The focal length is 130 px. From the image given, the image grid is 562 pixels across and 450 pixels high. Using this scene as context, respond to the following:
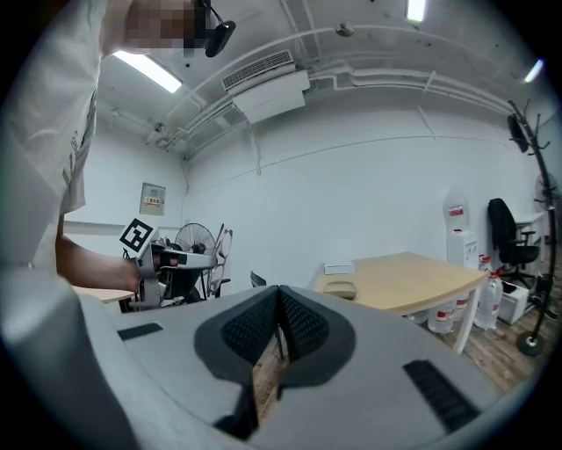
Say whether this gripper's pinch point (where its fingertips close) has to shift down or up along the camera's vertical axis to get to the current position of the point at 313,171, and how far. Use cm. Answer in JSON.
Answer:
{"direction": "up", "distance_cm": 67.8}

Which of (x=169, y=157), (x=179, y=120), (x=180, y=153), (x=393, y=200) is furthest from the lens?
(x=180, y=153)

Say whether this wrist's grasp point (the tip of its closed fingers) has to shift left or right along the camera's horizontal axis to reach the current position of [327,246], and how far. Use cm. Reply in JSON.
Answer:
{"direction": "right", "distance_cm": 51.9}

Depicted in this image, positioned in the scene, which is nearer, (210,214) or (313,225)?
(313,225)

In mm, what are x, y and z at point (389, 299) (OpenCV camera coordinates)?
(478, 350, 448)

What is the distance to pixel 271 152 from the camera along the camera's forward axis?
72.22 inches

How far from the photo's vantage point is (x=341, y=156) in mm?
1498

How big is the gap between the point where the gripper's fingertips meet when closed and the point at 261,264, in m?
1.734

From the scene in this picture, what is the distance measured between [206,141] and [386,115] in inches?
125.07

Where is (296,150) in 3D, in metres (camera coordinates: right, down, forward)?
(0.189, -0.975, 1.708)

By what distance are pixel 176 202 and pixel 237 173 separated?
143.6 cm

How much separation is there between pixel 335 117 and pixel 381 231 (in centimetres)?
167.2

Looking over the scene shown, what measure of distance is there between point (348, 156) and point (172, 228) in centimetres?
310.5

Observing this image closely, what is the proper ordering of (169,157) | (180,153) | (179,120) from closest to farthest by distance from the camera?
1. (179,120)
2. (169,157)
3. (180,153)

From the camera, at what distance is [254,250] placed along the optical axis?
1783 mm

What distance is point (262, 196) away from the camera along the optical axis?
1.813 meters

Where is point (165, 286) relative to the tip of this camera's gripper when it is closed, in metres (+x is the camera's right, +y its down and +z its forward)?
(-0.229, 0.078, 0.093)

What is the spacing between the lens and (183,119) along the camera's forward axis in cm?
159.6

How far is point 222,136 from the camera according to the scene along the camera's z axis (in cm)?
220.8

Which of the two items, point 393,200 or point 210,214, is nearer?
point 393,200

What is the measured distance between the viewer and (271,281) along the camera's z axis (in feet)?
5.450

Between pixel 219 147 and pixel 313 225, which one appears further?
pixel 219 147

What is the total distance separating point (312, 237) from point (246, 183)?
48.94 inches

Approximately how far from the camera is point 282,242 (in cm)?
165.9

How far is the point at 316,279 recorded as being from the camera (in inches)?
58.09

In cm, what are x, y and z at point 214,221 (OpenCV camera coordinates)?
(-114.0, -0.2, 208.2)

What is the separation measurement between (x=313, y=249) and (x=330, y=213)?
0.466m
